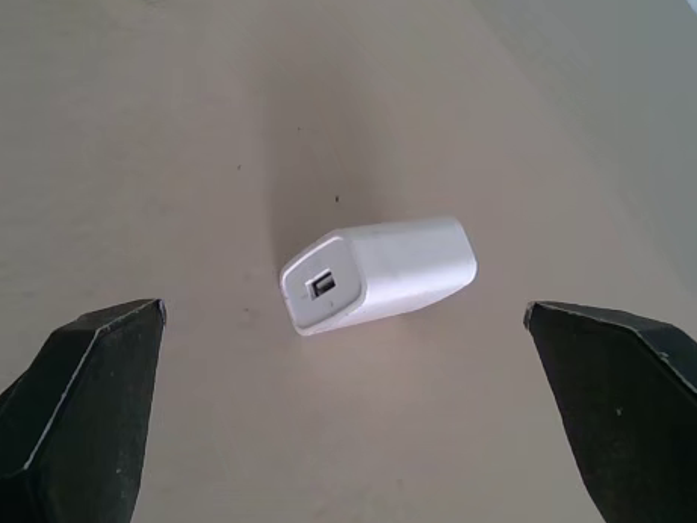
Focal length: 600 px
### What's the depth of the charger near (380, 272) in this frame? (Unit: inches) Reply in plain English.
From where the picture was taken, the charger near (380, 272) is about 6.6 inches away.

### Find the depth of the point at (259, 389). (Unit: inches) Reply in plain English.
The estimated depth of the point at (259, 389) from the camera is 7.1 inches.

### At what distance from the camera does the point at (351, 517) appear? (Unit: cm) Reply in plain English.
The distance between the lens and the point at (351, 517) is 18.3 centimetres.

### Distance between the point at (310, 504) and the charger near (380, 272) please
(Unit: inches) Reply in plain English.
Measured point to point, the point at (310, 504) and the charger near (380, 272) are 2.8 inches apart.

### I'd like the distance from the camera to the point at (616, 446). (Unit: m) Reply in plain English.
The range from the camera to the point at (616, 446) is 0.081 metres.

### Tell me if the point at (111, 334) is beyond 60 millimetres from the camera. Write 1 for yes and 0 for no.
1

